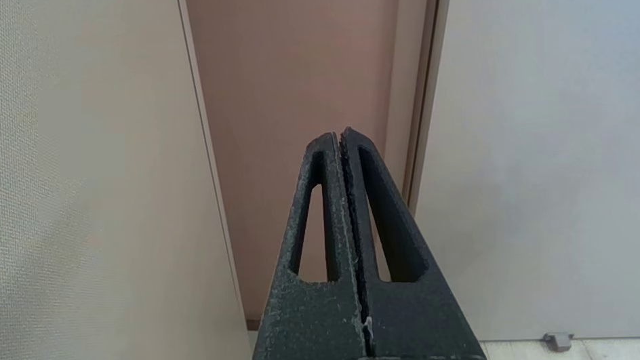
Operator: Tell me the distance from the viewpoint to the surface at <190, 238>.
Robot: 0.474 meters
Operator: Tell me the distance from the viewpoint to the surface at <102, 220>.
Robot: 0.287 meters
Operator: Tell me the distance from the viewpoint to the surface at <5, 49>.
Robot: 0.200 meters
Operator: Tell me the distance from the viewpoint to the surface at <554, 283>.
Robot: 0.773 meters
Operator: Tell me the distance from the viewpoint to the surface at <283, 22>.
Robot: 0.550 meters
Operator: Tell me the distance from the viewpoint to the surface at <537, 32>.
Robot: 0.511 meters
